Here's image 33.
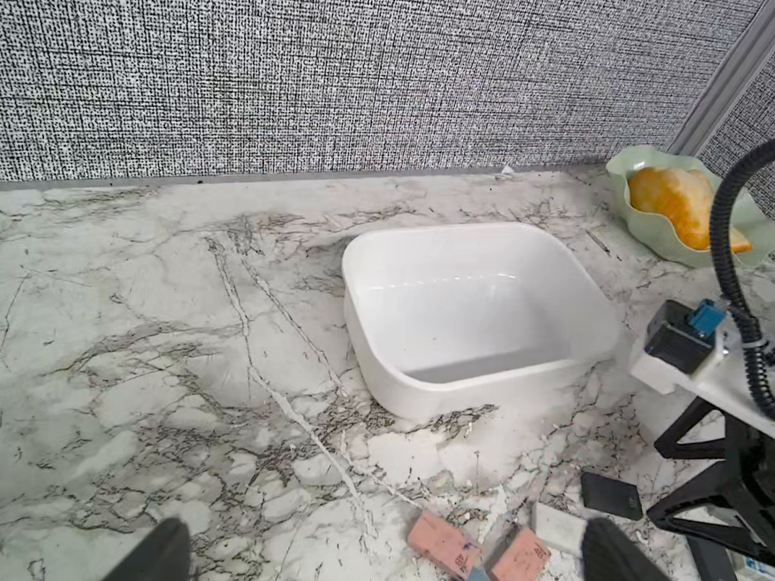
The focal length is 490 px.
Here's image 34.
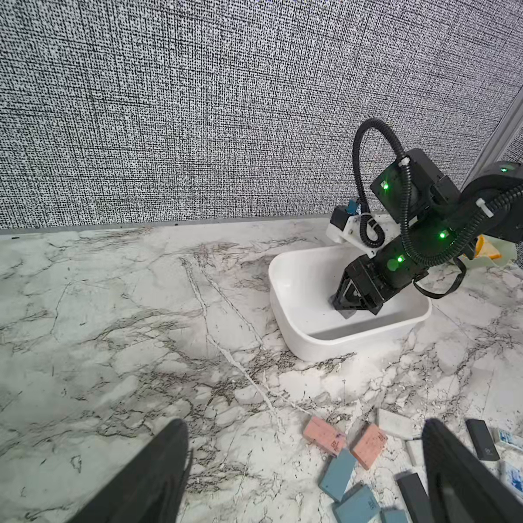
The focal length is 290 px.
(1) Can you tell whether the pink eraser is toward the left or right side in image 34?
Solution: right
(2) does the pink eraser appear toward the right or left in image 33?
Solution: right
